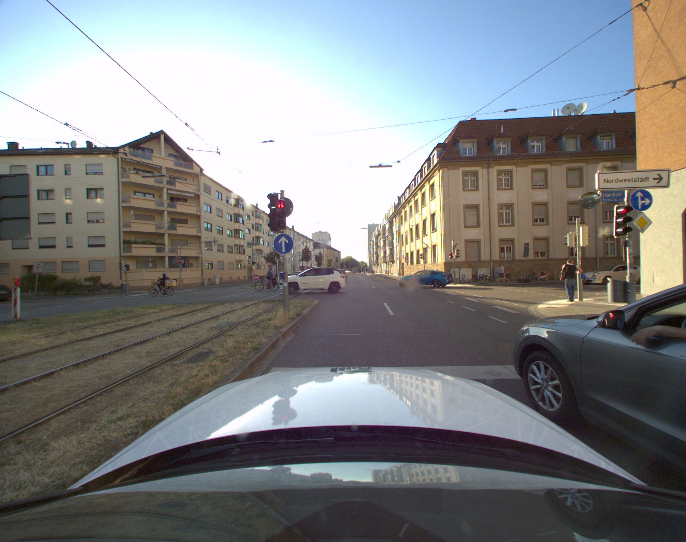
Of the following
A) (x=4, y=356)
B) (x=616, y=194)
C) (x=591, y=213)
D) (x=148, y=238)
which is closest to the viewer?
(x=4, y=356)

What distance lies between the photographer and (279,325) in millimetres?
6591

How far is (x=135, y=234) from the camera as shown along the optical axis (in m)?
30.9

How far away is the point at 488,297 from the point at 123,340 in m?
14.1

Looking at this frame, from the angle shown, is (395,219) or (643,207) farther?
(395,219)

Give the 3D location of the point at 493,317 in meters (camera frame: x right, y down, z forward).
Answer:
(4.44, 1.46, 7.84)

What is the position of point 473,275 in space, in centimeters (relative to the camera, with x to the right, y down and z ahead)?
(1220, 56, 2488)

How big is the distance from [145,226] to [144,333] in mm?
30271

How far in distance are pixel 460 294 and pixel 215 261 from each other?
36.3 metres

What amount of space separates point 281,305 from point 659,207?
13214 mm

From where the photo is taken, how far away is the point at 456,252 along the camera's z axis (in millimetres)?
23114

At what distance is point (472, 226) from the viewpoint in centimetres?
2483

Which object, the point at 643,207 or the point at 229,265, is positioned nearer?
the point at 643,207

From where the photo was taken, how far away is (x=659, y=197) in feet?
26.1

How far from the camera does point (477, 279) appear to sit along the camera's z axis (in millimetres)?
24640

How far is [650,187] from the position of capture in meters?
7.01

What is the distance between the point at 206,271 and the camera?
3683cm

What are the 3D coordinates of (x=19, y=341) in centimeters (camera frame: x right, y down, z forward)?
(-736, 160, 576)

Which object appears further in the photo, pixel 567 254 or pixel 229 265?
pixel 229 265

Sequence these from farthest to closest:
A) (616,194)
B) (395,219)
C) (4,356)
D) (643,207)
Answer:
(395,219) > (643,207) > (616,194) > (4,356)

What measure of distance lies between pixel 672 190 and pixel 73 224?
4681cm

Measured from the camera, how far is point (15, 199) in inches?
285

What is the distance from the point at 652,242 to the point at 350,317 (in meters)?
9.85
